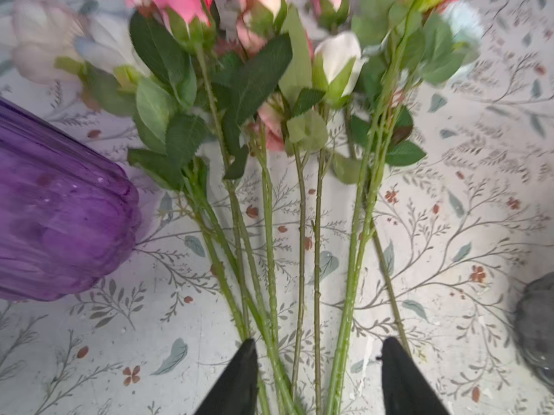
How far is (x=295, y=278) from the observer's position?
24.8 centimetres

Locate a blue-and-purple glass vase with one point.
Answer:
[10, 210]

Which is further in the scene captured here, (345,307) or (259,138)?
(259,138)

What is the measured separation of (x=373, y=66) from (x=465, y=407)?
0.292 meters

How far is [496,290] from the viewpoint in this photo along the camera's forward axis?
244 mm

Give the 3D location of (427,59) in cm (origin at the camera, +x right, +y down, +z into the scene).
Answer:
(15.0, -13.8, 25.5)

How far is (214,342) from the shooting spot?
234mm

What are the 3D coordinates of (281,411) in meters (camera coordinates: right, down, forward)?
(0.006, 0.142, 0.220)

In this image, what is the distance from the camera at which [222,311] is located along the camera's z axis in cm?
24.0

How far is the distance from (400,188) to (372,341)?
13.6 centimetres

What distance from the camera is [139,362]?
231 millimetres

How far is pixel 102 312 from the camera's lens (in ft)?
0.792

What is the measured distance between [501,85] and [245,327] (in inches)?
15.43

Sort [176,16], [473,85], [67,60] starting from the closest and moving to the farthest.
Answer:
[176,16] → [67,60] → [473,85]

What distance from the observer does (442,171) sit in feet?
0.912

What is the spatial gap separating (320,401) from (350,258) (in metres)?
0.105

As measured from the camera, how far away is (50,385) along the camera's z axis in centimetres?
22.8

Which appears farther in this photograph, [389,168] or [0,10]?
[0,10]
